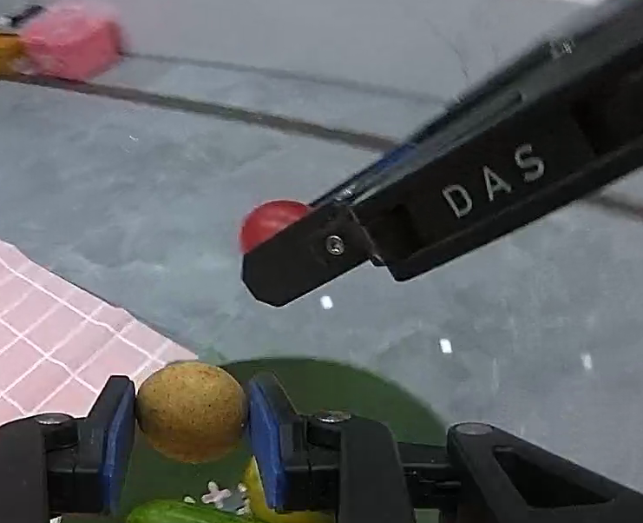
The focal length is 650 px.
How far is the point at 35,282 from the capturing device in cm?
51.7

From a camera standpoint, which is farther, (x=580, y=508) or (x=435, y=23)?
(x=435, y=23)

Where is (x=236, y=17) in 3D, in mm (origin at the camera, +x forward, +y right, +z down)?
(1612, -210, -644)

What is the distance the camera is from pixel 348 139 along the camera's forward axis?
1.39 m

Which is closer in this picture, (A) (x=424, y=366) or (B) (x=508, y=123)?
(B) (x=508, y=123)

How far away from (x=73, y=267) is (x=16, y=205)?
0.32 m

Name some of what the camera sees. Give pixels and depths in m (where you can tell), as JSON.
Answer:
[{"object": "yellow fruit", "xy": [293, 522]}, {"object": "brown kiwi", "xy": [191, 412], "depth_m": 0.131}, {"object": "green tray", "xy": [377, 395], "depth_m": 0.318}]

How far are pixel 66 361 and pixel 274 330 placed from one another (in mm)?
573

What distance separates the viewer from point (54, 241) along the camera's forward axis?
1242 mm

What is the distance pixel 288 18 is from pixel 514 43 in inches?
22.60

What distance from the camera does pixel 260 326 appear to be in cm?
101.8

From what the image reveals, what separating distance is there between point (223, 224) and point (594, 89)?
115.9 centimetres

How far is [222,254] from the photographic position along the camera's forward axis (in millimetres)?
1155

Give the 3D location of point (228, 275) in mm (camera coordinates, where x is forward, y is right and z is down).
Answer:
(1109, -160, 25)

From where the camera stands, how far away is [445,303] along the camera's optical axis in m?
1.01

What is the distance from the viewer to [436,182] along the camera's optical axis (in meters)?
0.11

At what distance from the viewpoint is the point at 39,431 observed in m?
0.10

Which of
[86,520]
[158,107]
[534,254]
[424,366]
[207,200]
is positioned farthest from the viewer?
[158,107]
